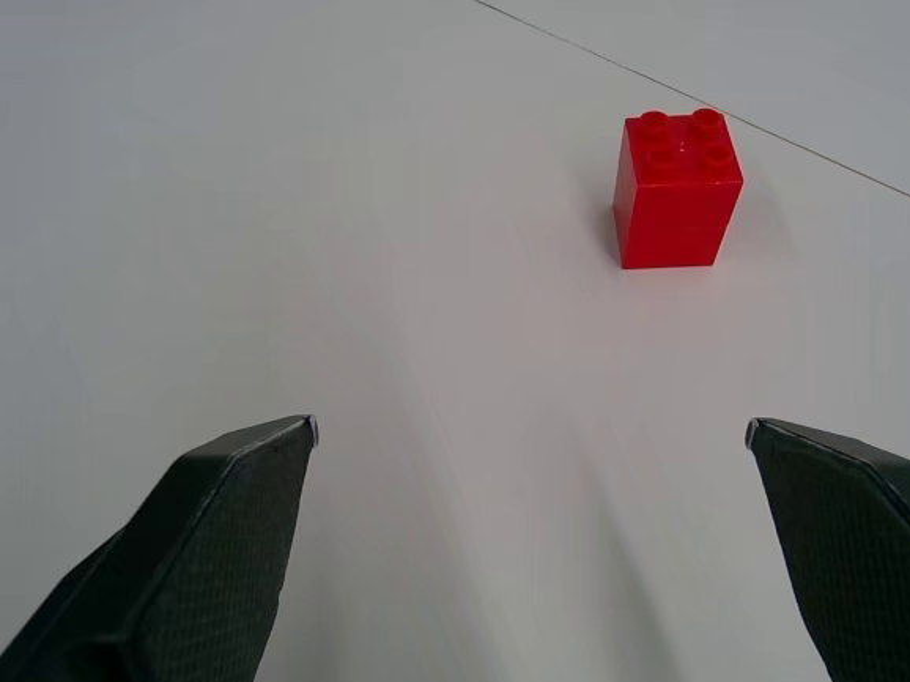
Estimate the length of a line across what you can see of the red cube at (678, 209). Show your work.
Actual span ~ 4.7 cm
Endpoints: (678, 115), (678, 265)
Span in the image = 265 - 115 = 150 px
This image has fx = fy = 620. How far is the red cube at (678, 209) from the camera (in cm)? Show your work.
Distance from the camera = focal length * actual span / span in the image = 620 * 4.7 / 150 = 19.4 cm
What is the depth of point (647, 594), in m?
0.15
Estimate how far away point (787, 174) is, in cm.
22.4
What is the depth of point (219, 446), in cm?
7.8
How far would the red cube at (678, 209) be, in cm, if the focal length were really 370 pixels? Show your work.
Distance from the camera = focal length * actual span / span in the image = 370 * 4.7 / 150 = 11.6 cm
